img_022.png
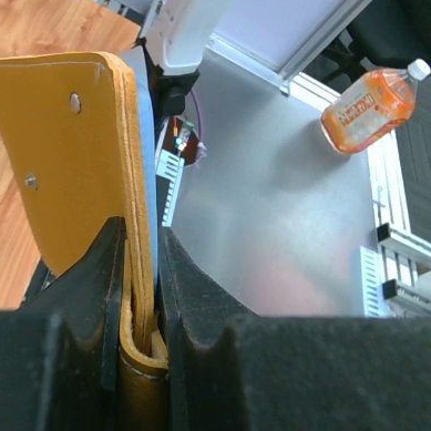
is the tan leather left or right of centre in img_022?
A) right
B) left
B) left
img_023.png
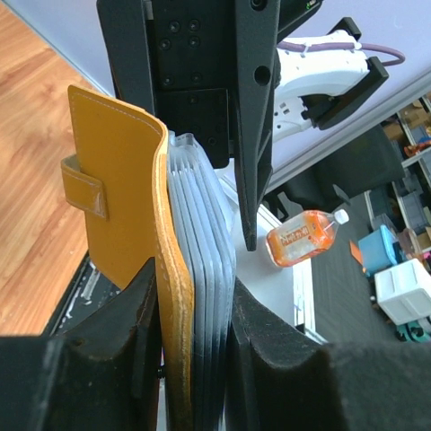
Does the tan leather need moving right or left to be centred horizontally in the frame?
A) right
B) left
A) right
